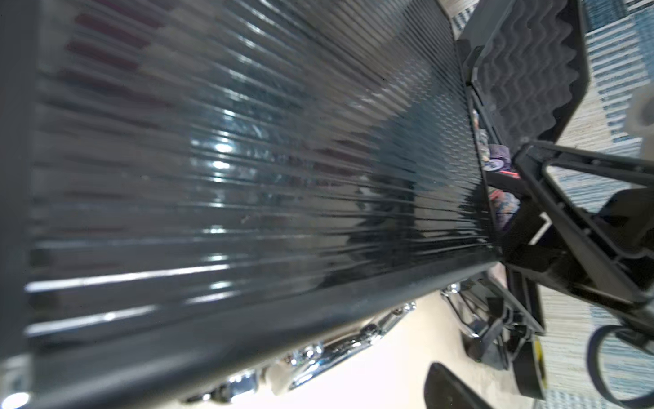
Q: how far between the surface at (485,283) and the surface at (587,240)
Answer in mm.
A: 137
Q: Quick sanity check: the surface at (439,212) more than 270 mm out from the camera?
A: no
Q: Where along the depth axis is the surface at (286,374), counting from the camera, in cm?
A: 14.4
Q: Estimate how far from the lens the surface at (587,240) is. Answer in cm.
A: 18.2
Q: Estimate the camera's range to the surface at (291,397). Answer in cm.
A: 14.6
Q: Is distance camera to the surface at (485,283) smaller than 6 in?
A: no
